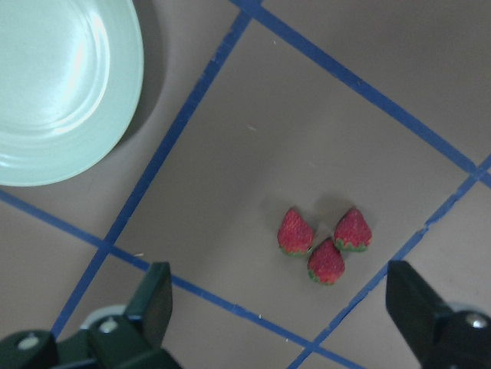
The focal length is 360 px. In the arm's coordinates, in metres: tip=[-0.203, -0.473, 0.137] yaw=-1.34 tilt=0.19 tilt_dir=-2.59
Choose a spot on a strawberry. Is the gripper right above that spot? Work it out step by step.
Strawberry: pixel (351, 232)
Spot straight below the gripper: (257, 160)
Offset right in the image ~ 0.077 m
Offset up in the image ~ -0.058 m
Image right, in the arm's axes = (cos(yaw), sin(yaw)) = (cos(-1.34), sin(-1.34)) = (0.229, -0.973)
Image up, in the arm's axes = (-sin(yaw), cos(yaw)) = (0.973, 0.229)
Move = offset right * image right + offset up * image up = 0.077 * (0.229, -0.973) + (-0.058) * (0.973, 0.229) = (-0.039, -0.088) m
Goal = tip + move = (-0.203, -0.473) + (-0.039, -0.088) = (-0.242, -0.561) m
Distance to move = sqrt((-0.039)**2 + (-0.088)**2) = 0.096 m
Lined up (within 0.02 m)? 0.096 >= 0.02, so no
